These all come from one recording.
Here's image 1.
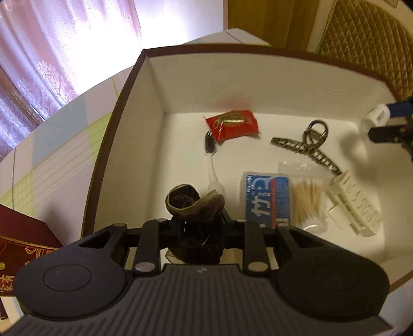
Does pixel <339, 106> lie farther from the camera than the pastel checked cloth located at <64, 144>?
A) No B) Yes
A
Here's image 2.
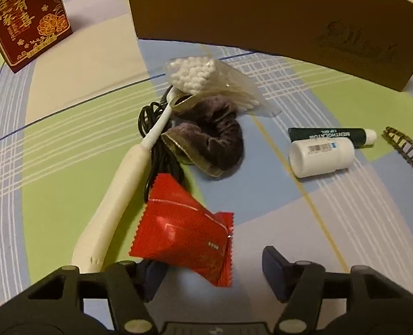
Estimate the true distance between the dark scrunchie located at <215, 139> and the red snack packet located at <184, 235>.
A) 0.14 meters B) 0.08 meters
B
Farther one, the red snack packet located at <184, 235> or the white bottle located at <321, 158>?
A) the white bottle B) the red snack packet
A
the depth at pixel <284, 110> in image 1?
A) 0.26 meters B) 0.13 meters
A
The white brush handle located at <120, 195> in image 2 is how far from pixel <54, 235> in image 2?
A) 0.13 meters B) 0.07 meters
B
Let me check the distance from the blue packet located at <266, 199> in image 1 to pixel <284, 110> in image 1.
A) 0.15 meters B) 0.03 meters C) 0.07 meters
A
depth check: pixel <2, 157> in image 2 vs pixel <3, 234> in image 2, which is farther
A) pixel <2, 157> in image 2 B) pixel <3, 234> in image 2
A
